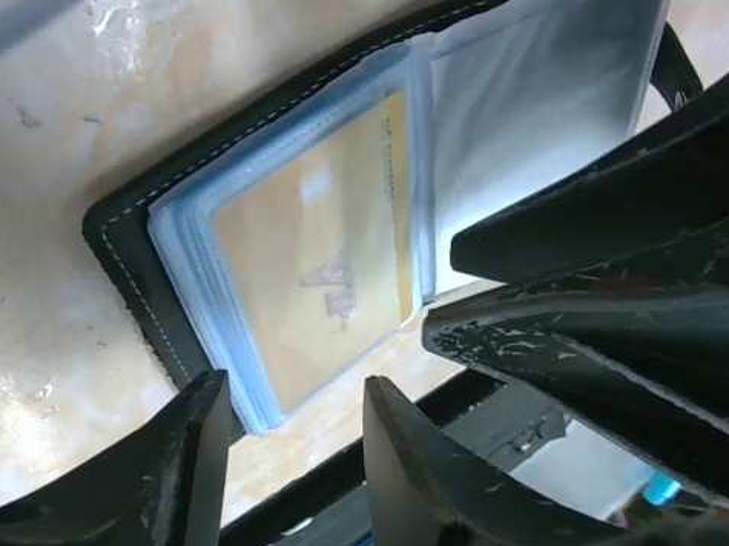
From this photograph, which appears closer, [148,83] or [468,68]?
[148,83]

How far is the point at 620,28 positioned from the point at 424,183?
6.2cm

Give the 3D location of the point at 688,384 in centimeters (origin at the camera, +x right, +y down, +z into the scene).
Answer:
(6.5, 2.3, 14.1)

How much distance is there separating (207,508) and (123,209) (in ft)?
0.19

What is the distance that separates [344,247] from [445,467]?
0.283 ft

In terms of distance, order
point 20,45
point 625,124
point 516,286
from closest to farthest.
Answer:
1. point 20,45
2. point 516,286
3. point 625,124

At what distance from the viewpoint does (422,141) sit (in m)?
0.17

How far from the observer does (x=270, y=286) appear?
0.16m

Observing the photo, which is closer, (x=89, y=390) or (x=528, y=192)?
(x=89, y=390)

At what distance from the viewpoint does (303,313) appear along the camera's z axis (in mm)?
173

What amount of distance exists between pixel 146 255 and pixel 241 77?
4.1cm

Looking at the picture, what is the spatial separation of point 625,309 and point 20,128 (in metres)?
0.11

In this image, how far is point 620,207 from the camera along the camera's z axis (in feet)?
0.54

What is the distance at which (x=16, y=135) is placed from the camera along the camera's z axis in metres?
0.11

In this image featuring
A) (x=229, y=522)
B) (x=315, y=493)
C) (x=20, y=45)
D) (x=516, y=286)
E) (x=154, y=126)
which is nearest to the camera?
(x=20, y=45)

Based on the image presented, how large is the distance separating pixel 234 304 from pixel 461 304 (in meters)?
0.05

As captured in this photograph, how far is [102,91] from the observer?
4.49 inches

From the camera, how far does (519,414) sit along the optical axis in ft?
1.23

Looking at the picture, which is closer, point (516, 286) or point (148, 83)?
point (148, 83)

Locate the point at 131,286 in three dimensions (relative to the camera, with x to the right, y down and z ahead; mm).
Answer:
(-49, 3, 134)

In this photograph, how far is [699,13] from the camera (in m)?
0.25

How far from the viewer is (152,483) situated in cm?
8.1

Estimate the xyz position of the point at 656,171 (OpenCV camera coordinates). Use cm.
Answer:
(6.3, -2.2, 15.4)
